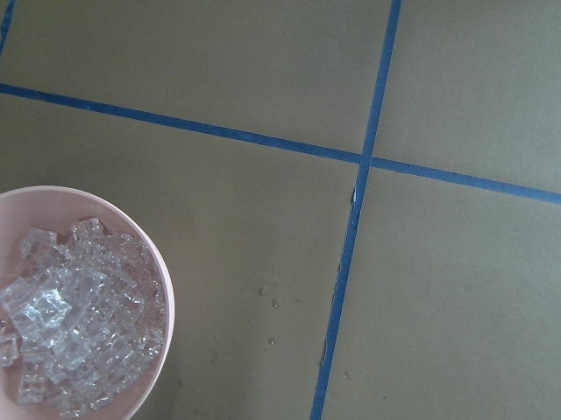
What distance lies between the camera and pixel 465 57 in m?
0.417

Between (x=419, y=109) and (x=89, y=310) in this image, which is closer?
(x=89, y=310)

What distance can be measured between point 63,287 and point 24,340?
0.054 m

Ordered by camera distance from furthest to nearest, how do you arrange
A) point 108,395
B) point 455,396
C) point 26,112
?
point 26,112, point 455,396, point 108,395

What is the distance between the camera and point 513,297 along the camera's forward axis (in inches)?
15.38

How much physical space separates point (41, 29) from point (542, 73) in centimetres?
52.5

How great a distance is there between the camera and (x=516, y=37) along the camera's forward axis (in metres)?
0.418

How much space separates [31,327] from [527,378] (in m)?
0.452

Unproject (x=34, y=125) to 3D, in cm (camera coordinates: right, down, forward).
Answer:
(-25.5, -8.6, 41.8)

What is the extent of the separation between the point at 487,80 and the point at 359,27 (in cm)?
14.2

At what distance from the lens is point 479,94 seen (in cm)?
41.2

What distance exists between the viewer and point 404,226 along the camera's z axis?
40.0 cm

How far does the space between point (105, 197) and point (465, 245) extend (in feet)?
1.182

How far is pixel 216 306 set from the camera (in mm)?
394

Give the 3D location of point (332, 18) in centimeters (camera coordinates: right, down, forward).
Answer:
(5.3, -19.9, 42.4)

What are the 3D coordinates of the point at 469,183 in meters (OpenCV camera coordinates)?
(0.187, -0.025, 0.403)

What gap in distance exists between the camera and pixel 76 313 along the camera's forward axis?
1.153 feet

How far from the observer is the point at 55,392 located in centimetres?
34.6

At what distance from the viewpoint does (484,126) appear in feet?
1.341

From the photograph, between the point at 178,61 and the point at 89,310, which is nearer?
the point at 89,310

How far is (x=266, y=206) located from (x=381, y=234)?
0.117 metres

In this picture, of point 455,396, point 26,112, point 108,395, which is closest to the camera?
point 108,395

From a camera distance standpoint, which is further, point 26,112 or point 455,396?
point 26,112
